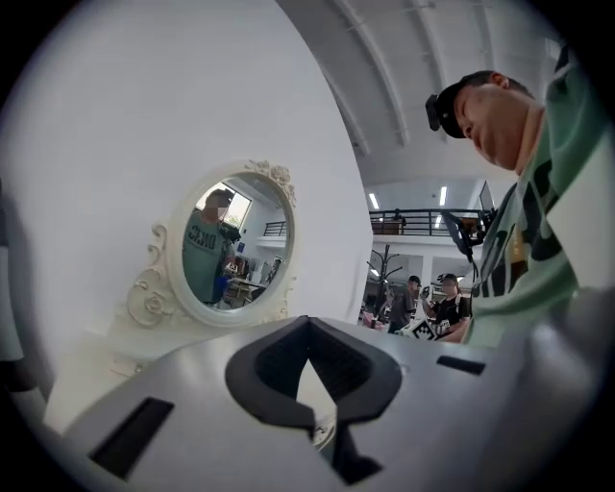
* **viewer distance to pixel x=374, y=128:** 3942mm
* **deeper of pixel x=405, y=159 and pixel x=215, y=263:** pixel x=405, y=159
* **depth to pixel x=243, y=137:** 481mm
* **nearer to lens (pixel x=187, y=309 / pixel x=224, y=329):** pixel x=187, y=309
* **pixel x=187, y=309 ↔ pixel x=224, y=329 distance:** 162mm
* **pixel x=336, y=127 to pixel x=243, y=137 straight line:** 1005mm
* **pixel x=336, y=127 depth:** 1073mm
